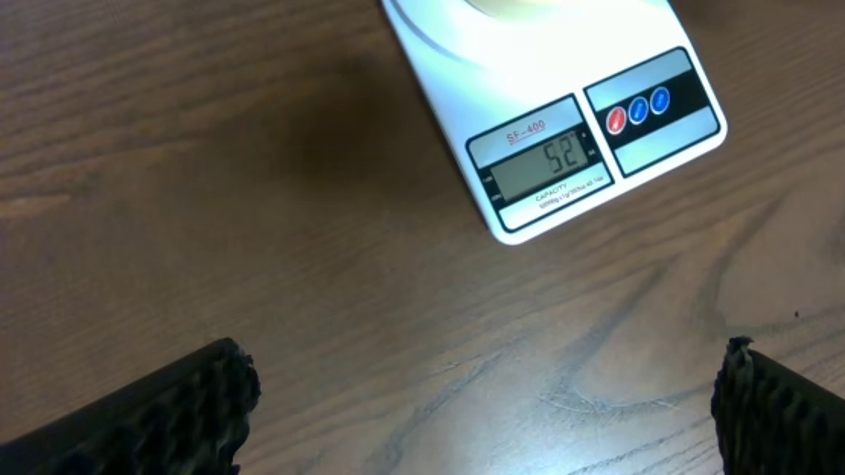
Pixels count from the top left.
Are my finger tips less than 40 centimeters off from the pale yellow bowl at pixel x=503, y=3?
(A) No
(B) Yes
(B)
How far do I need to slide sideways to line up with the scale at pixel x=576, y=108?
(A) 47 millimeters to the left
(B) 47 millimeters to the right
(B)
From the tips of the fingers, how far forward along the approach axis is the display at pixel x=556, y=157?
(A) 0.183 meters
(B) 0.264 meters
(A)
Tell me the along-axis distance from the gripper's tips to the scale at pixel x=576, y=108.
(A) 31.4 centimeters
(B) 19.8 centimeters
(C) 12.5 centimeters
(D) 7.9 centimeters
(B)
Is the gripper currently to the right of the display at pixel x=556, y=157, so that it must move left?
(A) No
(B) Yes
(A)
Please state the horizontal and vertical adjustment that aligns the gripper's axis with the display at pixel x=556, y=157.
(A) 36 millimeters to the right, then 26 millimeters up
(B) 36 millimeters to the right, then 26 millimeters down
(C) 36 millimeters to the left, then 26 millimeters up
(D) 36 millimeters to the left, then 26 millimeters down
(B)
